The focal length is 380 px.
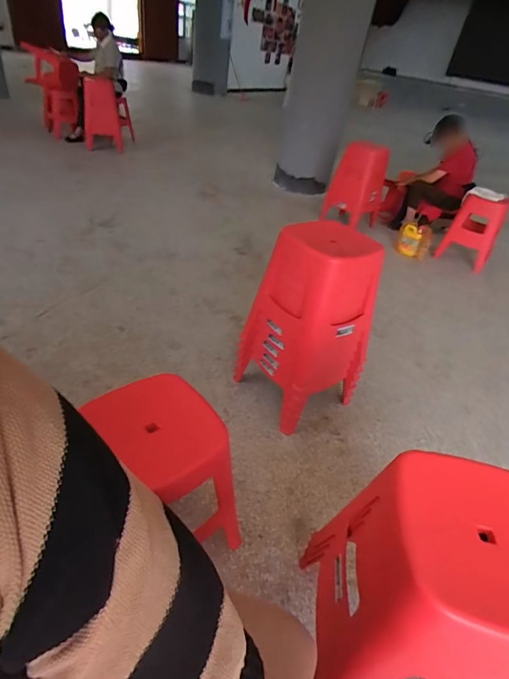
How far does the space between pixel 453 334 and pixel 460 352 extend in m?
0.176

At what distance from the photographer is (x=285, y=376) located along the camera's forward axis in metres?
1.416

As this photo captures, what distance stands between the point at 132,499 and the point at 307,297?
3.592 feet

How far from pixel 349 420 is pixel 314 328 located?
459mm

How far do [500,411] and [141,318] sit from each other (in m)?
1.745

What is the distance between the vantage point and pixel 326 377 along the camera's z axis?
1410 mm

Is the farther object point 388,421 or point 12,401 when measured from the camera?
point 388,421

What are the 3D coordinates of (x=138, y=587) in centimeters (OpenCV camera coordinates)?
(-6.1, 13.0, 20.1)

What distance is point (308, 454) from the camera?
1409 mm

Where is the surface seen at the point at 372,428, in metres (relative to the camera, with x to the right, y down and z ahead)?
(0.462, 0.349, 1.508)

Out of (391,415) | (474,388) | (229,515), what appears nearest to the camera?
(229,515)

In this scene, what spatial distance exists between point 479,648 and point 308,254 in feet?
3.202

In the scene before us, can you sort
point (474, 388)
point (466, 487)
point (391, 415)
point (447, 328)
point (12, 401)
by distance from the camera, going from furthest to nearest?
point (447, 328), point (474, 388), point (391, 415), point (466, 487), point (12, 401)

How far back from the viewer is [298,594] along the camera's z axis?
1.029m

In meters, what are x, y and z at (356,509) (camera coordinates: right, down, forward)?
(0.213, 0.356, 0.804)

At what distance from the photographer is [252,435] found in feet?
4.699

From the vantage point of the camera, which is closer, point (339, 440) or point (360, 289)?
point (360, 289)

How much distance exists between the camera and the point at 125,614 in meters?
0.196

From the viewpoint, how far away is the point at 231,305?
213.1 cm

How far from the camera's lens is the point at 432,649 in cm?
54.3

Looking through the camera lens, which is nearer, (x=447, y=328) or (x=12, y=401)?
(x=12, y=401)

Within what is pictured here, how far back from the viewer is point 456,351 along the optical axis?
2.035 metres

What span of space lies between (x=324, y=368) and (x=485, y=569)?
850 mm
